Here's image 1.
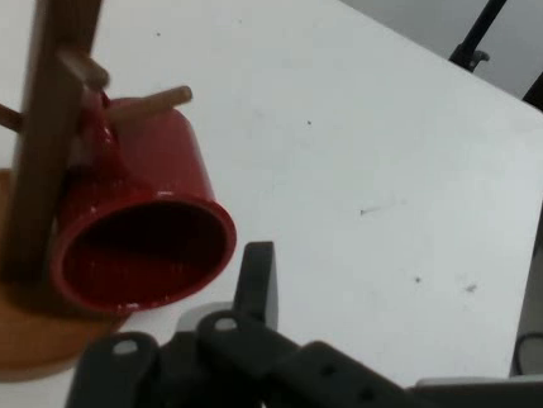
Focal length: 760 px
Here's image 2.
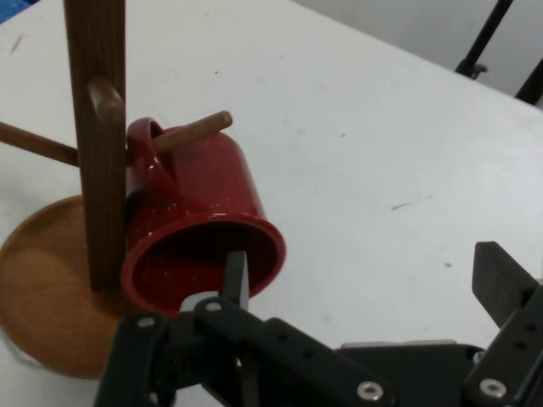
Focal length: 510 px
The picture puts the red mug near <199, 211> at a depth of 27 cm.
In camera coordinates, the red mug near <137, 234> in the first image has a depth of 48 cm.
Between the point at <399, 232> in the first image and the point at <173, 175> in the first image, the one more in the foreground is the point at <173, 175> in the first image.
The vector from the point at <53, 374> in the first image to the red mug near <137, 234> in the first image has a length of 9 cm.
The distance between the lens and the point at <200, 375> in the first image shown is 13 cm.
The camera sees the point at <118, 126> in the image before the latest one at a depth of 42 cm.
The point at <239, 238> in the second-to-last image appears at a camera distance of 56 cm.
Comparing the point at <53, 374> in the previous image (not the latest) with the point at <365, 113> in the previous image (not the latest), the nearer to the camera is the point at <53, 374> in the previous image (not the latest).
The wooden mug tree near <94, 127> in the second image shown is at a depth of 24 cm.
